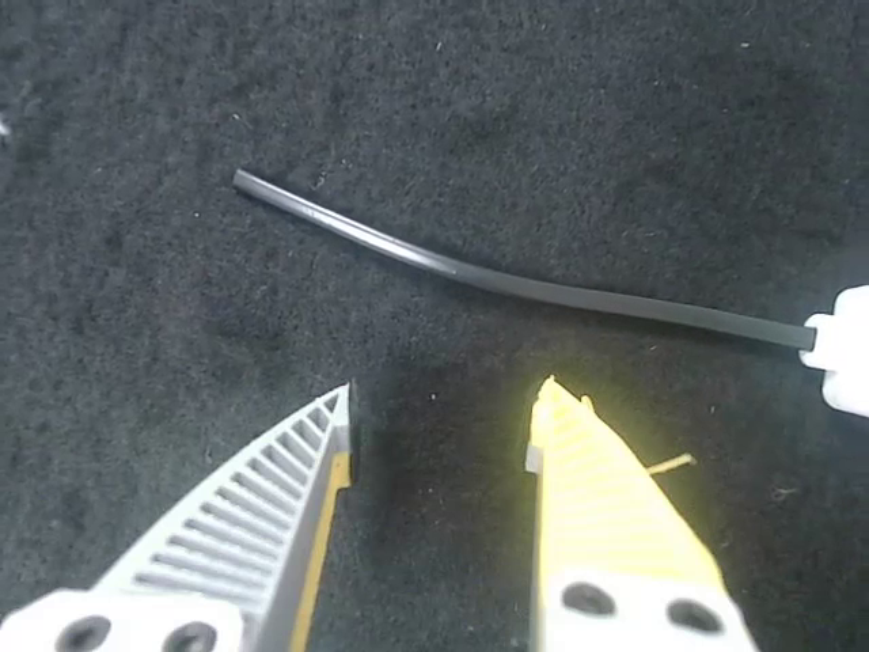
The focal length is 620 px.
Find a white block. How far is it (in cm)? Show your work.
Pixel: (849, 364)
Edges: (834, 303), (834, 408)
Size in the image = 408 - 303 = 105 px
True size ≈ 2.2 cm
Depth = focal length · true size / size in the image = 620 · 2.2 / 105 = 13.0 cm
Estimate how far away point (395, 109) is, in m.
0.135
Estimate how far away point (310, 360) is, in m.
0.133
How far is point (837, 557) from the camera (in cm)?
13.4
